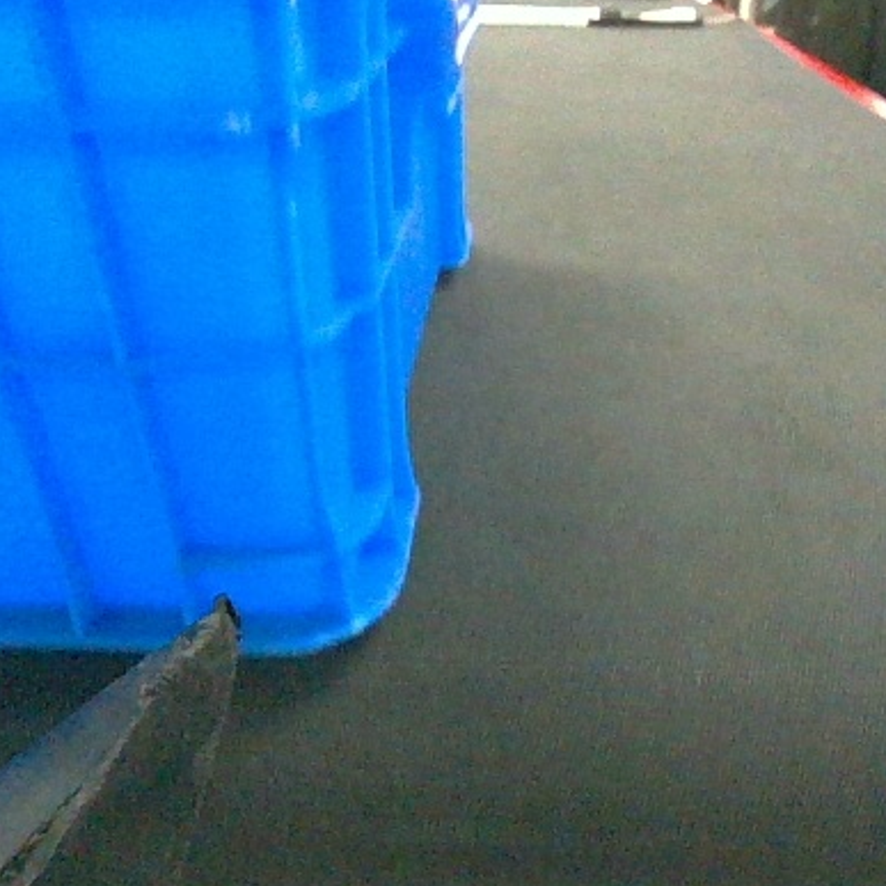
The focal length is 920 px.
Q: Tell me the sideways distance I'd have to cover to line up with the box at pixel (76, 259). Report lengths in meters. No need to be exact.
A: Something like 0.10m left.
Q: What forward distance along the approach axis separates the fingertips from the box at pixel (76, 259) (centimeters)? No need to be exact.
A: 10cm forward.
